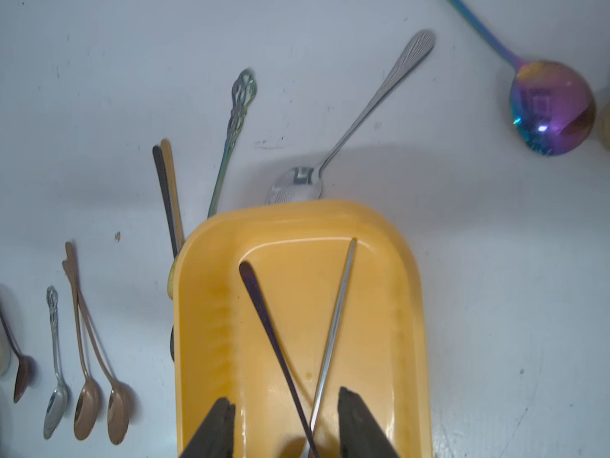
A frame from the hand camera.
The yellow storage box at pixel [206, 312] closer than 280 mm to the fingertips? (yes/no)
yes
Is the silver spoon at pixel [335, 321] right of the gripper or left of it?
right
Fingertips: closer than 400 mm to the purple spoon at pixel [270, 326]? (yes/no)
yes
How far into the scene is the silver spoon at pixel [335, 321], counting from the camera?
224 mm
